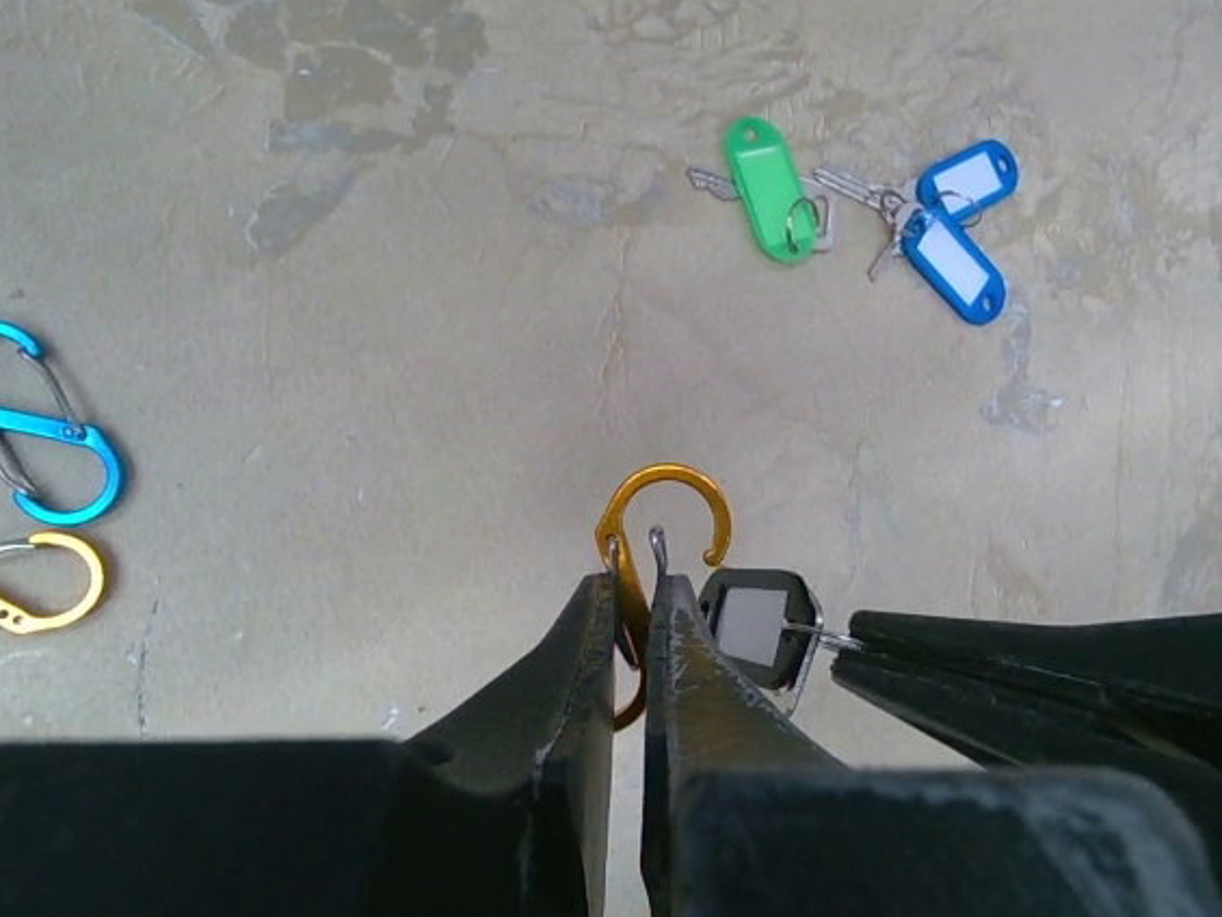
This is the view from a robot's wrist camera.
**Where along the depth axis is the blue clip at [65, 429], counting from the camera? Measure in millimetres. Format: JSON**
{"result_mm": 194}

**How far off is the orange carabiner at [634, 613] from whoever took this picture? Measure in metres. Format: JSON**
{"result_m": 0.127}

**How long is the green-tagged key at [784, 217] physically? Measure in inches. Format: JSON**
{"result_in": 1.9}

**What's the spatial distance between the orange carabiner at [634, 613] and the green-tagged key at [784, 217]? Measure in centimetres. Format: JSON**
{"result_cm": 17.8}

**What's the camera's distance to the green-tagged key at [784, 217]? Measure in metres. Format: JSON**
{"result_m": 0.269}

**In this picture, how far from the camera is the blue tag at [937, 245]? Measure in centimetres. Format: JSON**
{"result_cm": 29.1}

